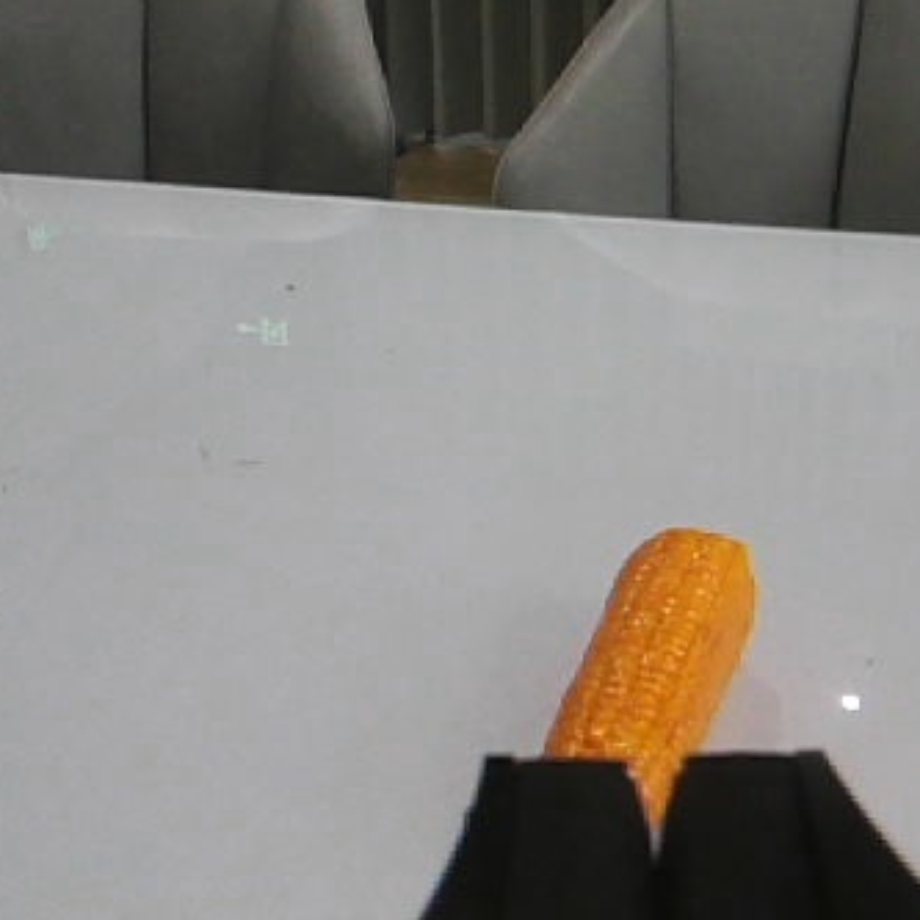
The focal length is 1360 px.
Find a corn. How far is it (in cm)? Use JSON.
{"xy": [664, 647], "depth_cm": 38.6}
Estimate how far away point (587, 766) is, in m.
0.103
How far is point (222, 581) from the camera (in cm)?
48.9
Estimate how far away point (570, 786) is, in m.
0.100
